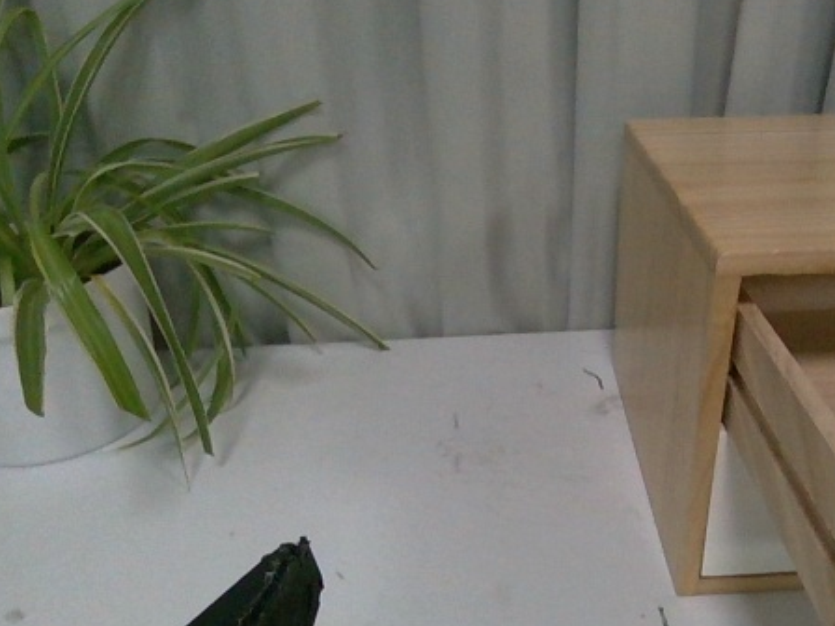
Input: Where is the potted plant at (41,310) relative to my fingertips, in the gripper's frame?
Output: Measured from the fingertips in the tool frame, the potted plant at (41,310) lies 11.6 in to the left, 4.5 in down and 12.5 in forward.
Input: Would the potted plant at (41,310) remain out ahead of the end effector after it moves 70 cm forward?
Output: No
